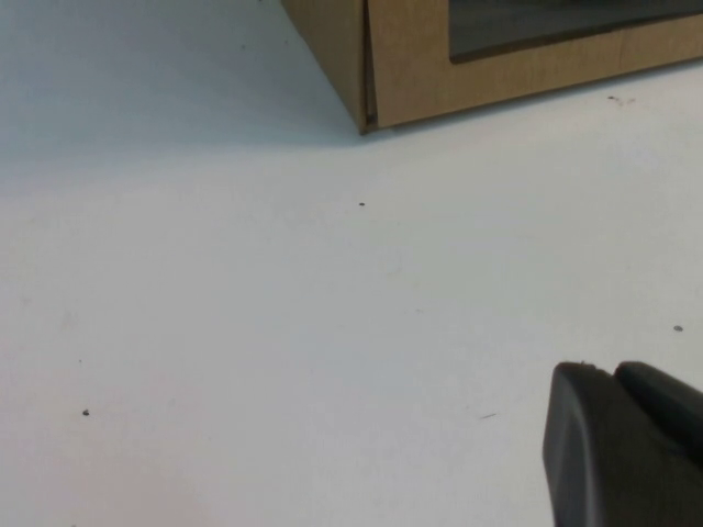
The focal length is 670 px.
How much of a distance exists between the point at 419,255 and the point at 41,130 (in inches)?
10.73

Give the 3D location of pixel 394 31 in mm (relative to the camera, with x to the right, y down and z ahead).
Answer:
(25, -125, 353)

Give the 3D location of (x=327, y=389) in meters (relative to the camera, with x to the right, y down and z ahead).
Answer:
(-0.008, 0.048, 0.269)

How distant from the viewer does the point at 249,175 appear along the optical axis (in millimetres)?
383

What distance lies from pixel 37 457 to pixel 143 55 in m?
0.346

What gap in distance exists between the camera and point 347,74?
1.279ft

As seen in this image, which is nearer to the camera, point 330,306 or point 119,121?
point 330,306

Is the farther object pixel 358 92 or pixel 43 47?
pixel 43 47

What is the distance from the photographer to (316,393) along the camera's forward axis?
0.268 meters

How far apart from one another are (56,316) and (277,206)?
0.399 ft

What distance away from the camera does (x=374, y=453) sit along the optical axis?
9.70 inches

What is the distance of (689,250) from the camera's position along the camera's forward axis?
1.024 feet

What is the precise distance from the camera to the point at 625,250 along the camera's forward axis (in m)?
0.316

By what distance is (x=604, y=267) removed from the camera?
1.011ft

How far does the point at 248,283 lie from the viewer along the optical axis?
0.317m

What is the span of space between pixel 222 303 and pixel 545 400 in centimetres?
14.7

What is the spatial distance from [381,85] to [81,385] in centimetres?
21.7

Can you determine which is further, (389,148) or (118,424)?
(389,148)

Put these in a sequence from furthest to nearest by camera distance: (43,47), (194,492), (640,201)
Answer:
(43,47)
(640,201)
(194,492)

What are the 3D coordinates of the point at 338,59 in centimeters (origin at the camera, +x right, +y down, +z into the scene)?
(-0.5, -12.6, 40.2)

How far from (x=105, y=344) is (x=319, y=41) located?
0.824 ft

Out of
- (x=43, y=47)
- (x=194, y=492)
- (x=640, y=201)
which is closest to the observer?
(x=194, y=492)

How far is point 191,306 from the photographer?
0.309 m
